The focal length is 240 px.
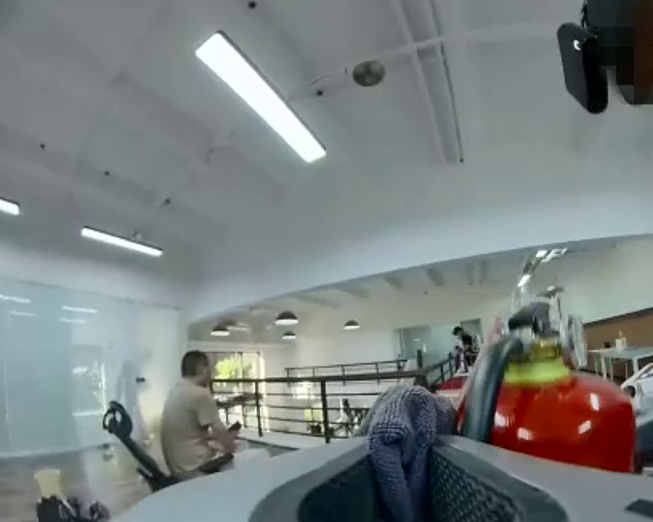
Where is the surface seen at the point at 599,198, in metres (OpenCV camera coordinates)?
(2.956, -0.962, 1.702)

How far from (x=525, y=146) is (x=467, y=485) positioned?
354.0 centimetres

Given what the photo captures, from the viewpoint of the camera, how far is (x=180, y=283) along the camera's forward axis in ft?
15.96

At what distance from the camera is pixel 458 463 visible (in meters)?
0.06

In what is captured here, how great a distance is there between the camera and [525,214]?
7.126 feet

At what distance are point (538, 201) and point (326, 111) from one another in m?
2.55

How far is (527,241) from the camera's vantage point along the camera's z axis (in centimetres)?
209.4

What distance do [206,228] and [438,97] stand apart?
13.714ft

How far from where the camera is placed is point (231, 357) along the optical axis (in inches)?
194.05

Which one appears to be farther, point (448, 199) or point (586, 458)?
point (448, 199)

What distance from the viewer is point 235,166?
3.40 metres

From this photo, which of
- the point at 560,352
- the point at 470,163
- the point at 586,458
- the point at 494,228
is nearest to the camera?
the point at 586,458

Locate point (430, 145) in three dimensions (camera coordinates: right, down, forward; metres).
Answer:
(1.175, -1.471, 2.756)

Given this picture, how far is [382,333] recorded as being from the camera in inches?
164.33

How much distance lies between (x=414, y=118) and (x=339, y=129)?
84.4 centimetres

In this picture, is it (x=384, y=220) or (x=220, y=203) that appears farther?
(x=220, y=203)

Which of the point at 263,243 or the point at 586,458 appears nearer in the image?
the point at 586,458

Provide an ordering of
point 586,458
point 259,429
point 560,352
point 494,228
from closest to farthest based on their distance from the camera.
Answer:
point 586,458, point 560,352, point 494,228, point 259,429

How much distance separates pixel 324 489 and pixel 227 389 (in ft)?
17.68

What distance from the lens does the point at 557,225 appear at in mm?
1939

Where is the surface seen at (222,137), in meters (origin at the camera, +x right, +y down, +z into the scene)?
(-1.299, -1.502, 2.977)

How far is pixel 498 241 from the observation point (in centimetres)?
227.4

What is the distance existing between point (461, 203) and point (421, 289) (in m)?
2.05
